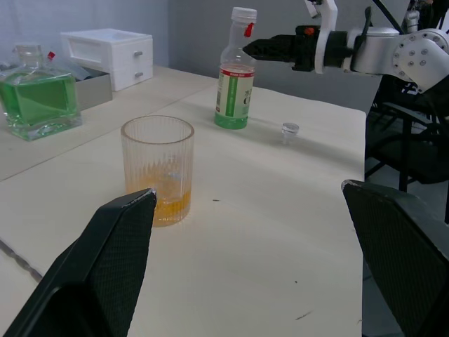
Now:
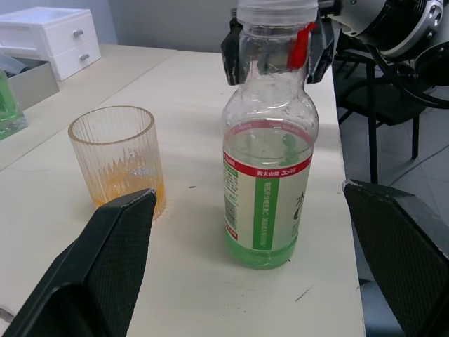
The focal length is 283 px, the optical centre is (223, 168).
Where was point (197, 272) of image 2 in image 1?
[208, 275]
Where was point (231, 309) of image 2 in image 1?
[234, 313]
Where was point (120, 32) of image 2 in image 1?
[172, 58]
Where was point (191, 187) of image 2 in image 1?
[214, 200]
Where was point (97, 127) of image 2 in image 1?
[143, 131]
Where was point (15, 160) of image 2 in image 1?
[66, 151]
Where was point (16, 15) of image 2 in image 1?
[92, 33]
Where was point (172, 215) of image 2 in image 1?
[194, 221]
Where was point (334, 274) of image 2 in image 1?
[337, 302]
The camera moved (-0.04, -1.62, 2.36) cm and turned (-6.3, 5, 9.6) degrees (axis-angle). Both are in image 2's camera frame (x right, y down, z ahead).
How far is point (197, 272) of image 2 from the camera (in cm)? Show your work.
Match in image 1: (208, 275)
Lens distortion: small
Without the rotation = (208, 275) rotated by (6.3, -5, -9.6) degrees = (199, 244)
Disparity in y = 244 - 272 = -28 px
Pixels from centre = 244 - 168 = 76 px
Depth = (focal length × move down - pixels from centre × move ahead) / disparity = (283 × (-1.62) - 76 × 2.36) / (-28) = (-458.46 - 179.36) / (-28) = -637.82 / (-28) = 22.8 cm
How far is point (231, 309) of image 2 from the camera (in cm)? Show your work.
Match in image 1: (234, 313)
Lens distortion: small
Without the rotation = (234, 313) rotated by (6.3, -5, -9.6) degrees = (230, 274)
Disparity in y = 274 - 309 = -35 px
Pixels from centre = 274 - 168 = 106 px
Depth = (focal length × move down - pixels from centre × move ahead) / disparity = (283 × (-1.62) - 106 × 2.36) / (-35) = (-458.46 - 250.16) / (-35) = -708.62 / (-35) = 20.2 cm
